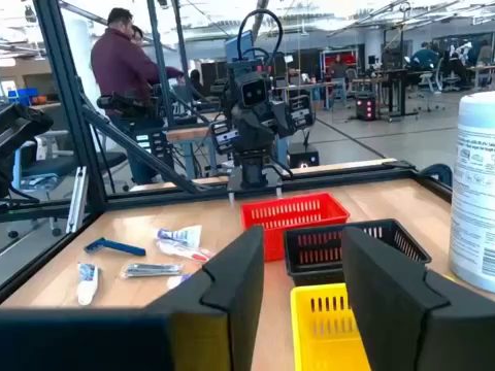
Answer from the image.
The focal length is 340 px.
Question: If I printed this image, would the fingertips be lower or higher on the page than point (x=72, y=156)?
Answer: The fingertips are lower in the image.

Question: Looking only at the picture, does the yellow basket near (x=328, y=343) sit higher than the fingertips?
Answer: No.

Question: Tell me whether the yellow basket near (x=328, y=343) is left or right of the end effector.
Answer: Right for the yellow basket near (x=328, y=343).

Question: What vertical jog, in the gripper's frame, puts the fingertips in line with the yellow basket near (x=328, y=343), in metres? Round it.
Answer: Go 0.20 metres down.

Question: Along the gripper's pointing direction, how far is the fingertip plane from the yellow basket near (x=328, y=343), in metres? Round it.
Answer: 0.15 metres more.

